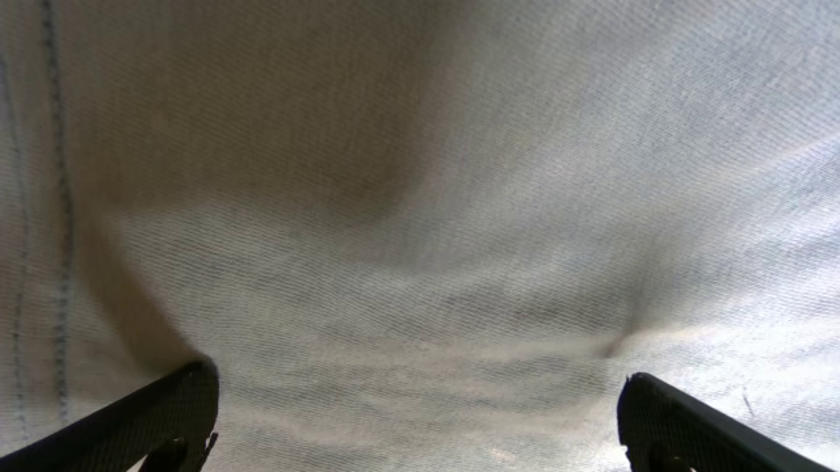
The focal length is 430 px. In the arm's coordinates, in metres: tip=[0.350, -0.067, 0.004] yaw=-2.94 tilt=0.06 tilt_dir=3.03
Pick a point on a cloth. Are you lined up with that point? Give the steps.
Cloth: pixel (450, 207)
Where the gripper would land: (415, 364)
Gap right in the picture ≈ 0.006 m
Gap up in the picture ≈ 0.042 m
Picture right, in the arm's axes = (cos(yaw), sin(yaw)) = (cos(-2.94), sin(-2.94)) = (-0.980, -0.200)
Picture up, in the arm's axes = (-sin(yaw), cos(yaw)) = (0.200, -0.980)
Move = gap right × picture right + gap up × picture up = 0.006 × (-0.980, -0.200) + 0.042 × (0.200, -0.980) = (0.003, -0.042) m
New position = tip + move = (0.350, -0.067) + (0.003, -0.042) = (0.353, -0.109) m
Length of the move = √(0.003² + (-0.042)²) = 0.042 m
Lined up (within 0.02 m)? 0.042 ≥ 0.02, so no
